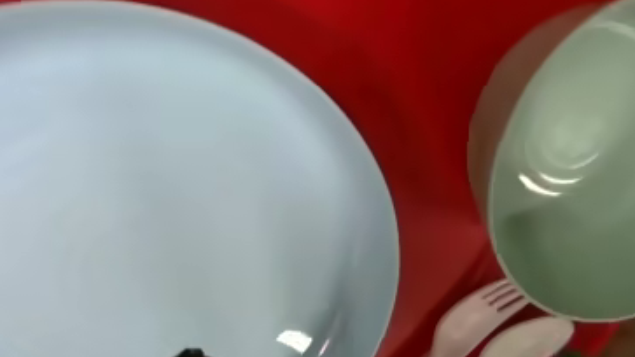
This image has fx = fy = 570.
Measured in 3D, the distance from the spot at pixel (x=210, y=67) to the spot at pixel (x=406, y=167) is 8 cm.
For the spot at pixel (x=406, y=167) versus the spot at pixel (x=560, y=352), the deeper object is the spot at pixel (x=560, y=352).
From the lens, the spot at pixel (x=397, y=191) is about 22 cm away.
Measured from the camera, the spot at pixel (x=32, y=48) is 18 cm away.
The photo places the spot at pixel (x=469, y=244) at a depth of 23 cm.
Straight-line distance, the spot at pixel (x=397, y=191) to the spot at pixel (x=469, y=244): 4 cm.
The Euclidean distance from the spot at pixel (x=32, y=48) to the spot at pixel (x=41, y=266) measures 7 cm.
